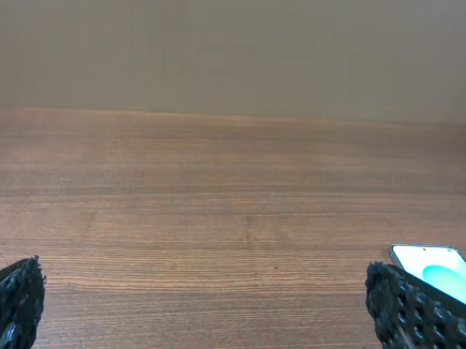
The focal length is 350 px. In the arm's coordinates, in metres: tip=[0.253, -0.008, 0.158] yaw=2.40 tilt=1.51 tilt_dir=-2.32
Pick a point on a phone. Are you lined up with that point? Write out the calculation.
Phone: pixel (437, 263)
Going straight down, the gripper lands: below the image
Gap right in the image ≈ 0.231 m
Gap up in the image ≈ 0.174 m
Image right, in the arm's axes = (cos(yaw), sin(yaw)) = (cos(2.40), sin(2.40)) = (-0.737, 0.675)
Image up, in the arm's axes = (-sin(yaw), cos(yaw)) = (-0.675, -0.737)
Move = gap right × image right + gap up × image up = 0.231 × (-0.737, 0.675) + 0.174 × (-0.675, -0.737) = (-0.288, 0.028) m
Target = tip + move = (0.253, -0.008) + (-0.288, 0.028) = (-0.035, 0.020) m
Length of the move = √((-0.288)² + 0.028²) = 0.289 m
Lined up (within 0.02 m)? 0.289 ≥ 0.02, so no
